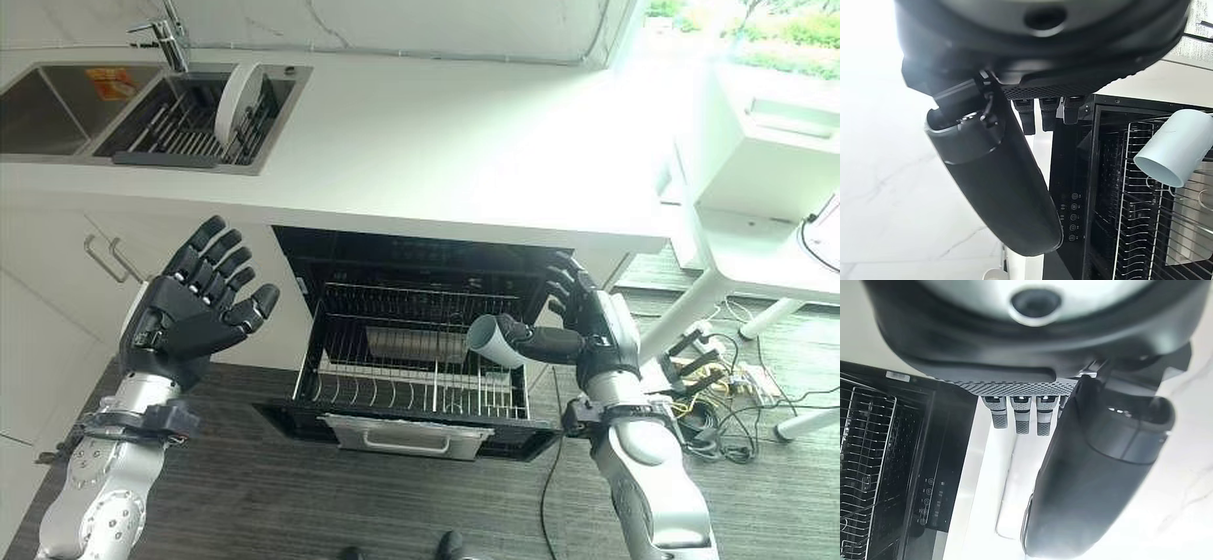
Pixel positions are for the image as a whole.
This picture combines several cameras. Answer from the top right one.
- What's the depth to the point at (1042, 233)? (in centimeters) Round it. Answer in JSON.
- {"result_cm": 7}
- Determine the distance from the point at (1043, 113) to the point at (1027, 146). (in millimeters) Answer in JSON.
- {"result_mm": 92}
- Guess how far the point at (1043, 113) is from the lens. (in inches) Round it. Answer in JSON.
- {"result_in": 6}
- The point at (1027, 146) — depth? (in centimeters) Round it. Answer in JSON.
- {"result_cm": 7}
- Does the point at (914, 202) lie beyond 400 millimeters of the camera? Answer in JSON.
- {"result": true}
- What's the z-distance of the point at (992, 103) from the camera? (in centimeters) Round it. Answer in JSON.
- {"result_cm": 6}
